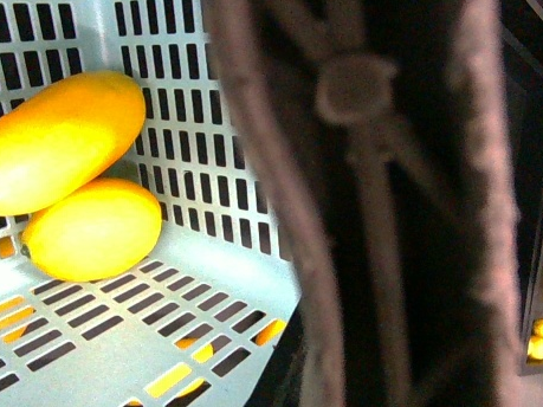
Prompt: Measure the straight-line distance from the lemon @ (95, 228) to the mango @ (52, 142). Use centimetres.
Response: approx 6.0 cm

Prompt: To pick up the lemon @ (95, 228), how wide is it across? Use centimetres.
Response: It's about 8.2 cm across.

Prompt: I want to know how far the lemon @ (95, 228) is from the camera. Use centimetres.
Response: About 28.2 cm from the camera.

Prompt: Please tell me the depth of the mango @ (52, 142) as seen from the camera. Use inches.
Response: Its depth is about 9.7 in.

